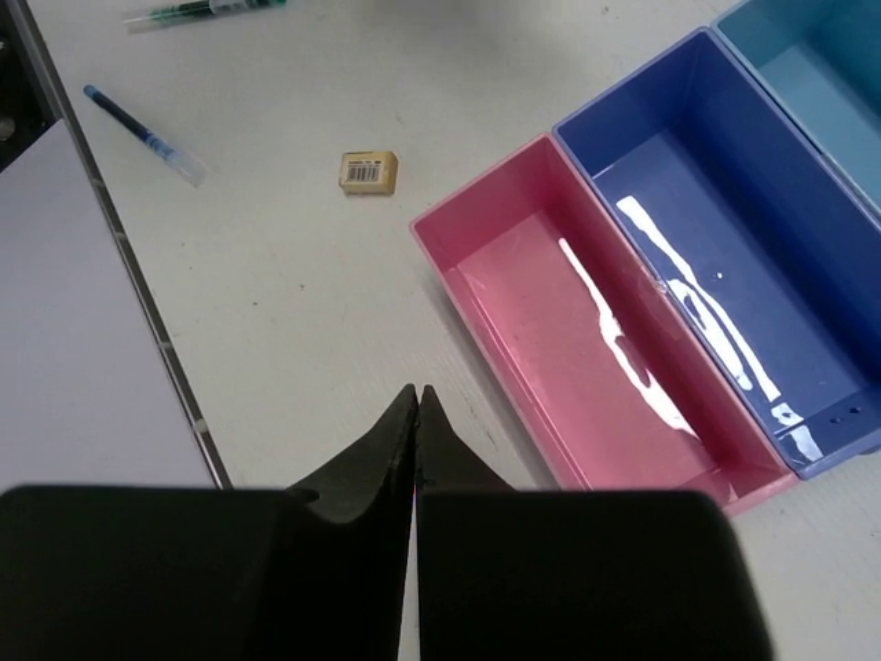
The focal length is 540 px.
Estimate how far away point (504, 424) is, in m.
0.289
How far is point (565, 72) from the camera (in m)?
0.307
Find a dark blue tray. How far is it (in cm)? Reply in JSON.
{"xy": [763, 248], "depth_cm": 26.0}
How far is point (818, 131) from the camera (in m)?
0.262
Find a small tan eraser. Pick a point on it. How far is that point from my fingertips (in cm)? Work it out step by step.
Where the fingertips would meet: at (418, 398), depth ≈ 14.9 cm
Small tan eraser: at (368, 172), depth ≈ 32.2 cm
Forward = object depth - fingertip depth = 32.2 - 14.9 = 17.3 cm
Right of the fingertips ≈ -3.7 cm
Down from the fingertips ≈ -11.6 cm
Total distance = sqrt(forward^2 + right^2 + down^2) = sqrt(17.3^2 + (-3.7)^2 + (-11.6)^2) = 21.2 cm
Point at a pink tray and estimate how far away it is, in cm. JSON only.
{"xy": [625, 405], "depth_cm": 26.9}
